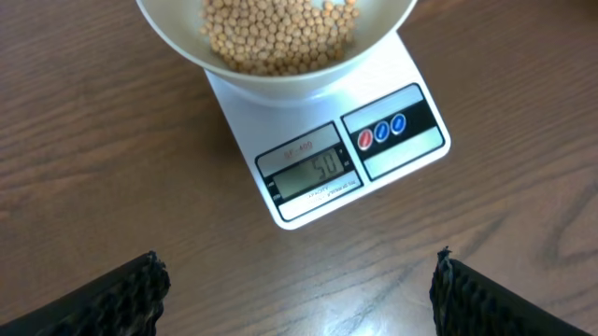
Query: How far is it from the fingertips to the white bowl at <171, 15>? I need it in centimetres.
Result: 18.0 cm
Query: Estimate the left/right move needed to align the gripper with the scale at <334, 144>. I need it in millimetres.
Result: right 26 mm
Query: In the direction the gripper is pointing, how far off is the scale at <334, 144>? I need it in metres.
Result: 0.146 m
